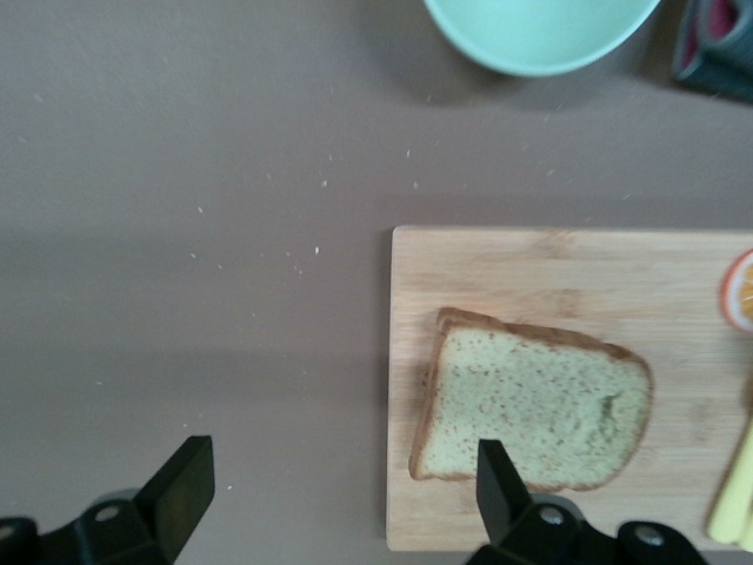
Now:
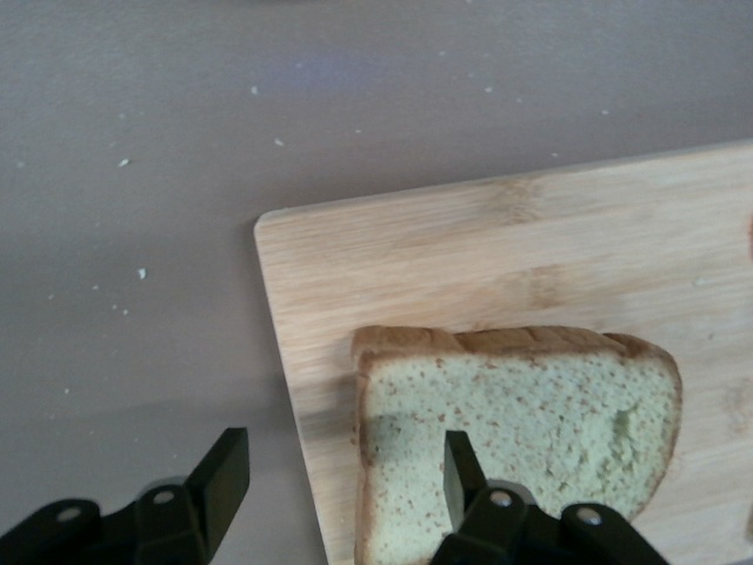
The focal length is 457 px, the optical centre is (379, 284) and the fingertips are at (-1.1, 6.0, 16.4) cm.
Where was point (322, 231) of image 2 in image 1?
[433, 242]
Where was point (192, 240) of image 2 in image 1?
[351, 235]
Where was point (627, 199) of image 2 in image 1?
[632, 255]
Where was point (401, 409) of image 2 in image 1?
[462, 361]
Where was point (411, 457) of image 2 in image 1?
[462, 396]
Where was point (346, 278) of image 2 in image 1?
[442, 274]
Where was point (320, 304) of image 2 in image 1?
[422, 287]
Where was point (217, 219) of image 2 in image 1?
[369, 225]
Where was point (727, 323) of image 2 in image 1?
[697, 354]
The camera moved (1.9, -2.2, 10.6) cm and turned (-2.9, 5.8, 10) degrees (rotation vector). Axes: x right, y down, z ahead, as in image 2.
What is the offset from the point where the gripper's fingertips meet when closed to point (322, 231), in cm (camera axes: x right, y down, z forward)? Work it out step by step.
Match in image 1: (433, 242)
Lens distortion: small
With the camera's turn undone = (433, 242) rotated by (2.9, -5.8, -10) degrees = (377, 214)
Disparity in x = 377 - 322 = 55 px
Pixels from centre = 377 - 379 = -2 px
Depth = (focal length · move right - pixels from centre · move ahead) / disparity = (457 · 1.9 - (-2) · 10.6) / 55 = (868.3 - (-21.2)) / 55 = 889.5 / 55 = 16.2 cm
Right of the camera = (x - centre x) · depth / focal length = (322 - 379) · 16.2 / 457 = -2.0 cm
Down from the camera = (y - centre y) · depth / focal length = (231 - 284) · 16.2 / 457 = -1.9 cm
From the fingertips = (right, down, depth) - fingertips = (-2.0, -1.9, 16.2) - (-1.1, 6.0, 16.4) = (-0.9, -7.9, -0.2) cm
Between the fingers? no
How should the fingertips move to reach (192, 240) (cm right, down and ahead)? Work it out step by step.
Match in image 1: (351, 235)
Lens distortion: small
With the camera's turn undone = (351, 235) rotated by (2.9, -5.8, -10) degrees = (294, 221)
Disparity in x = 294 - 192 = 102 px
Pixels from centre = 294 - 379 = -85 px
Depth = (focal length · move right - pixels from centre · move ahead) / disparity = (457 · 1.9 - (-85) · 10.6) / 102 = (868.3 - (-901)) / 102 = 1769.3 / 102 = 17.3 cm
Right of the camera = (x - centre x) · depth / focal length = (192 - 379) · 17.3 / 457 = -7.1 cm
Down from the camera = (y - centre y) · depth / focal length = (240 - 284) · 17.3 / 457 = -1.7 cm
From the fingertips = (right, down, depth) - fingertips = (-7.1, -1.7, 17.3) - (-1.1, 6.0, 16.4) = (-6.0, -7.7, 0.9) cm
Between the fingers? no
